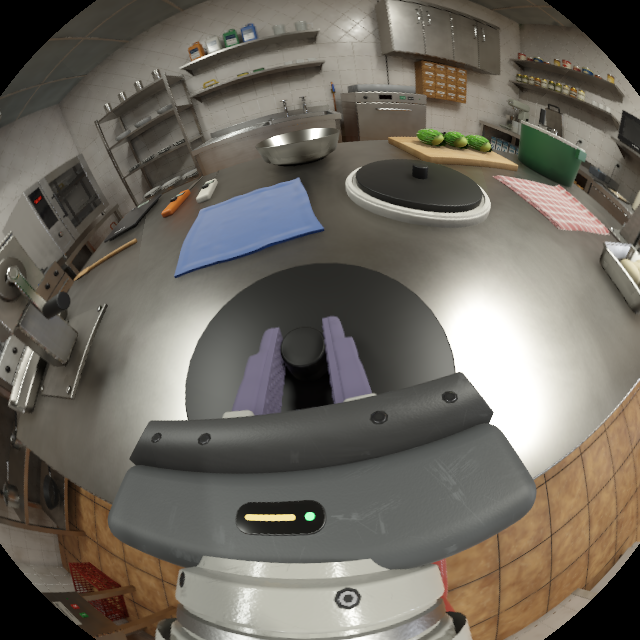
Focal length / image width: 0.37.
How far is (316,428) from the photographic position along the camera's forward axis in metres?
0.06

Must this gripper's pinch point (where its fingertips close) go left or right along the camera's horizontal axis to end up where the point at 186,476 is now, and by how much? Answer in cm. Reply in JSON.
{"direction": "left", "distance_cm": 2.5}

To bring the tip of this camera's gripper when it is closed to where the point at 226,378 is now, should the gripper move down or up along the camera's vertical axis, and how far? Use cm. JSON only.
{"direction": "down", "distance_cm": 3.1}

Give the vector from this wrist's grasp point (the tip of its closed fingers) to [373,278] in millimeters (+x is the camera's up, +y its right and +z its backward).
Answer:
(44, 54, -36)

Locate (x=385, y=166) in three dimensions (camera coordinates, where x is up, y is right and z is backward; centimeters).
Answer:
(29.3, 12.5, -37.1)

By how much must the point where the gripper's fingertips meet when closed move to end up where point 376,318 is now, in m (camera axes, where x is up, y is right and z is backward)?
(0.011, 0.051, -0.012)

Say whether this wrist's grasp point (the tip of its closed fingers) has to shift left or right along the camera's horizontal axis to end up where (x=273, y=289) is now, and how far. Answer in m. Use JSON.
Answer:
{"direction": "left", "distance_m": 0.029}

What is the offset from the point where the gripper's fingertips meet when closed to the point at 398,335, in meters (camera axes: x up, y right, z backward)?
(0.000, 0.064, -0.002)

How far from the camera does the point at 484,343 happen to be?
174mm

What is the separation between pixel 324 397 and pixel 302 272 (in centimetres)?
11.2

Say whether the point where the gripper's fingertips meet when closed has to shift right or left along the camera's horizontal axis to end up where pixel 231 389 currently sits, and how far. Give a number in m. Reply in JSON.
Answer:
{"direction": "left", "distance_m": 0.049}

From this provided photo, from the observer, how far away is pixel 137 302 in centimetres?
28.3

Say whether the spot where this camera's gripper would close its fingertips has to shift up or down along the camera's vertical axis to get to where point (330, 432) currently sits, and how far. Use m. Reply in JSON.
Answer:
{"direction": "down", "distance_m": 0.018}

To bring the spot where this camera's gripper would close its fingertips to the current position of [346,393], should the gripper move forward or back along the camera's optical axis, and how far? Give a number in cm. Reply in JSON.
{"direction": "back", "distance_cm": 6.9}

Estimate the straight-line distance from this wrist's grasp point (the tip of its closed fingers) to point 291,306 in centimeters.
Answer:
3.8

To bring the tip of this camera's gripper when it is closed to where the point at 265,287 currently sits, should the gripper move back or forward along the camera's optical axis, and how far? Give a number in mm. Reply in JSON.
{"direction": "forward", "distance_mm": 47}

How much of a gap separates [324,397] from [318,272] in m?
0.11

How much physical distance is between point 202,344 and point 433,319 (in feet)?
0.59

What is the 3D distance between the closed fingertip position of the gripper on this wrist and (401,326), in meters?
0.07

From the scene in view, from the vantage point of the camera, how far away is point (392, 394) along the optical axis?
0.06 metres
